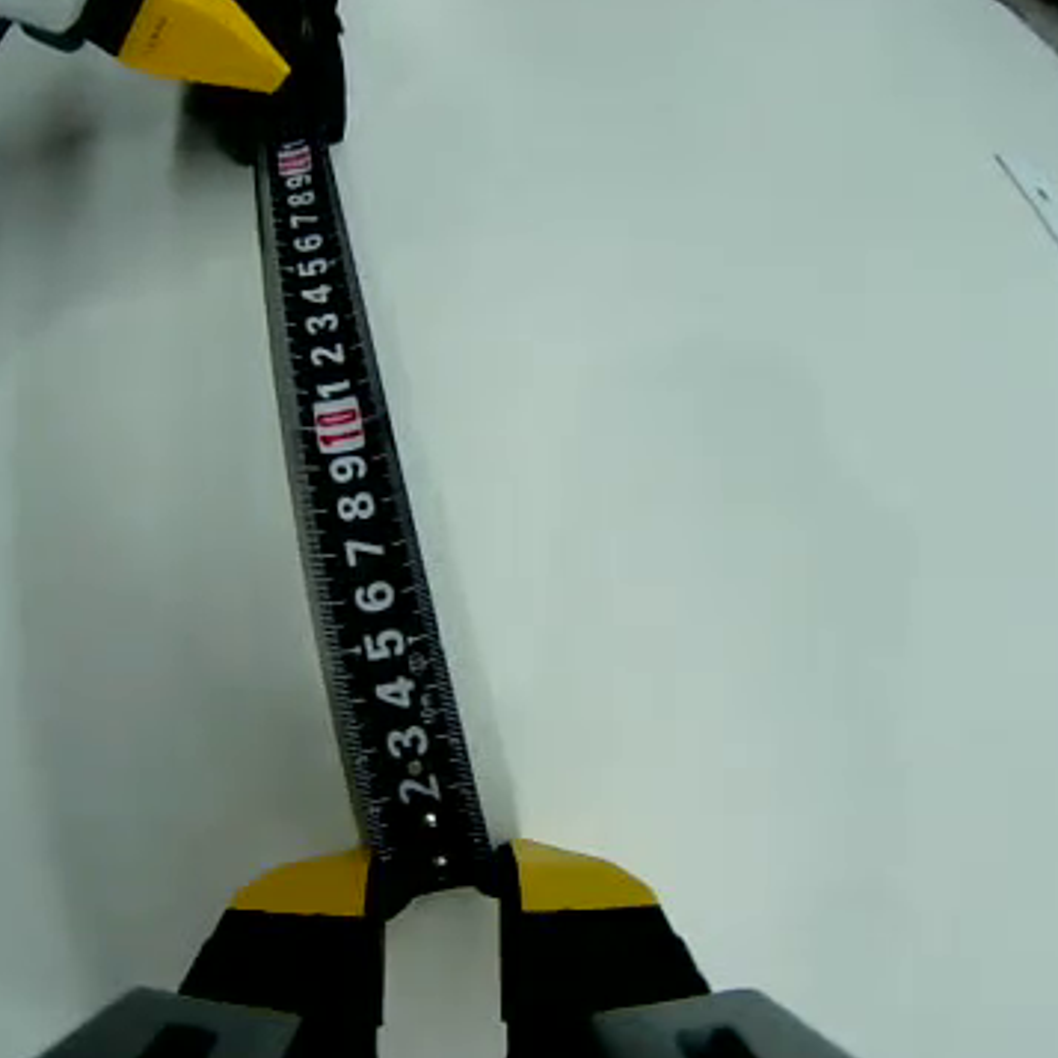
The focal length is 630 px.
Does the black tape measure measure less than 0.01 metres from side to side?
a: Yes
b: No
b
